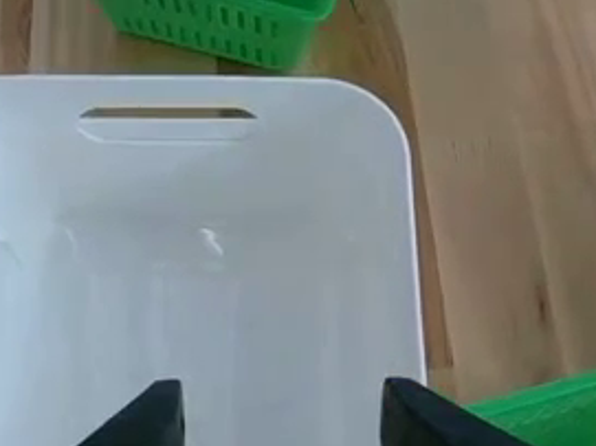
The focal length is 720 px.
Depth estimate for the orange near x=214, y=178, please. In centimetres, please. I don't see an orange.
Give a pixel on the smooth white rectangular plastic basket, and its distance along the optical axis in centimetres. x=163, y=330, 27.8 centimeters
